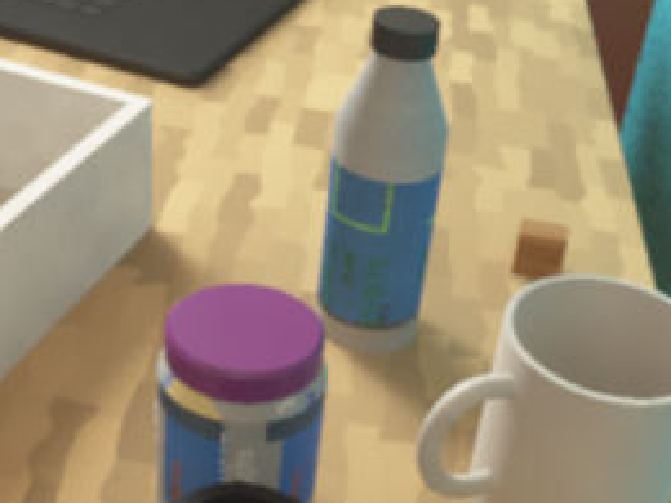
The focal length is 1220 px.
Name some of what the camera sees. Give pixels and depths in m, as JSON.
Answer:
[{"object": "bottle", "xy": [383, 187], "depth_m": 0.558}, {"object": "jar", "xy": [241, 393], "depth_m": 0.434}]

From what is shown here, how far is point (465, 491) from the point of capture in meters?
0.49

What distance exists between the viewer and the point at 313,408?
0.45 metres

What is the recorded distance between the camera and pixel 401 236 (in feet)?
1.88

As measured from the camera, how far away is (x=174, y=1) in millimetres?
930
